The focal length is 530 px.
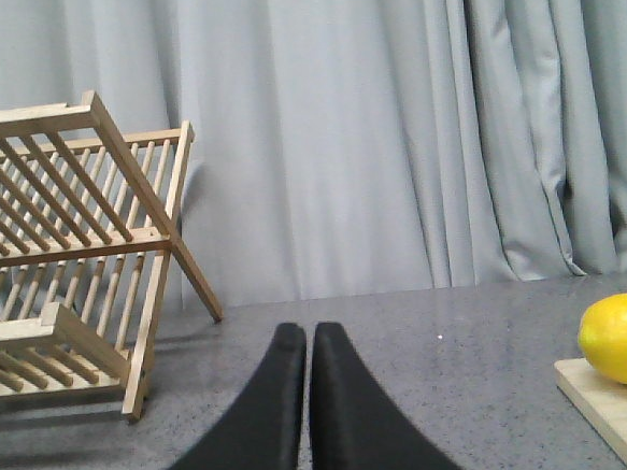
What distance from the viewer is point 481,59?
28.01 inches

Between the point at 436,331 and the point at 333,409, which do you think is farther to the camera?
the point at 436,331

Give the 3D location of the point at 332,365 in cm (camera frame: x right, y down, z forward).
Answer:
(0.3, 2.3, 9.4)

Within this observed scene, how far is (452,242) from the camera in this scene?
0.758 m

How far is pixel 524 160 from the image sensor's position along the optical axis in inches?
28.18

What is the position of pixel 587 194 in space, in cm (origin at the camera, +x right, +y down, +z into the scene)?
(36.9, -5.6, 72.1)

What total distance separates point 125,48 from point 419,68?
0.421 meters

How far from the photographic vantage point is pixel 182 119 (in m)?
0.766

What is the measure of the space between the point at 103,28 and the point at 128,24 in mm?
36

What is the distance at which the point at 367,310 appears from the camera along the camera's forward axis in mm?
707

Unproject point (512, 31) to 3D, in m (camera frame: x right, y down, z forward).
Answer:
(0.269, -0.275, 0.712)

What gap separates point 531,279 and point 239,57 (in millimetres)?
523

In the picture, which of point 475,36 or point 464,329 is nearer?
point 464,329

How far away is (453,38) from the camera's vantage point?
704 millimetres

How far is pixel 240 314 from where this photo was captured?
2.471 ft

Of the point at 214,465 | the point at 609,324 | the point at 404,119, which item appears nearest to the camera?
the point at 214,465

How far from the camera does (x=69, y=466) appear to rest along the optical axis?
40.7cm

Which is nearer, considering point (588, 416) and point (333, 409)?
point (333, 409)

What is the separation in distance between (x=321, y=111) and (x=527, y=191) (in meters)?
0.309

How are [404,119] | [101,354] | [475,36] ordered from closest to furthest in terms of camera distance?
[101,354]
[475,36]
[404,119]

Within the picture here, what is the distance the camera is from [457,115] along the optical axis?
72.2cm

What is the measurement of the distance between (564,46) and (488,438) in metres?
0.545

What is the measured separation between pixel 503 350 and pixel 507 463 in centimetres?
19.5
